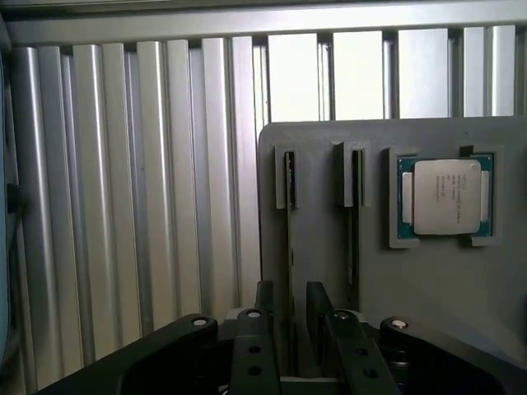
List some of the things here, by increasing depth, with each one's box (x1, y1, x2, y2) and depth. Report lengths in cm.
1. CPU processor chip: [413, 159, 482, 235]; 18.0 cm
2. gray plastic tray: [259, 117, 527, 375]; 19.7 cm

